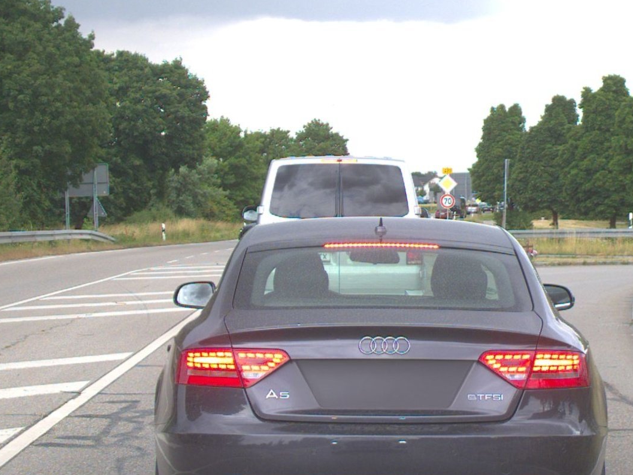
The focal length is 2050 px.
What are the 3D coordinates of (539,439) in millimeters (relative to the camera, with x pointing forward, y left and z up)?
(7444, -809, -730)

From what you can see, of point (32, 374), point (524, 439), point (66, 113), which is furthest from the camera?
point (66, 113)

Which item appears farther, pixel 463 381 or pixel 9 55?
pixel 9 55

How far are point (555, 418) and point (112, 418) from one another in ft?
23.0

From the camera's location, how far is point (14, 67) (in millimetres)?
75365

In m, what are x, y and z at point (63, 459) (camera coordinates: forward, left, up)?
(11.82, 1.45, -1.26)

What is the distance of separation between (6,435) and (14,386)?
132 inches

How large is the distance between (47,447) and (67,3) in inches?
2655

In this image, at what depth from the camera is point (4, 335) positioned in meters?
22.1

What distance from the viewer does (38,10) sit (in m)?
78.2

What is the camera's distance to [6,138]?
211 ft

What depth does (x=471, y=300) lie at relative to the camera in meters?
7.74

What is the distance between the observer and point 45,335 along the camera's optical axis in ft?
73.1

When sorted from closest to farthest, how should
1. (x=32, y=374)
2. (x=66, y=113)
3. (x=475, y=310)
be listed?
1. (x=475, y=310)
2. (x=32, y=374)
3. (x=66, y=113)

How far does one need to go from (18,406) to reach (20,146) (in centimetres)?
6185

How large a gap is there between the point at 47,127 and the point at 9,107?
72.5 inches

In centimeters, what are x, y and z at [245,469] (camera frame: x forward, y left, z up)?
(749, 26, -84)

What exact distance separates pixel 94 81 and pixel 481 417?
234ft

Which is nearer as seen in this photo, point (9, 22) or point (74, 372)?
point (74, 372)

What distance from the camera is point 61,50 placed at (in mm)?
76833

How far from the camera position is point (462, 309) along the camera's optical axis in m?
7.78

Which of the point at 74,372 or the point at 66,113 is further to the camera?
the point at 66,113

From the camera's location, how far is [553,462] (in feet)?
24.3
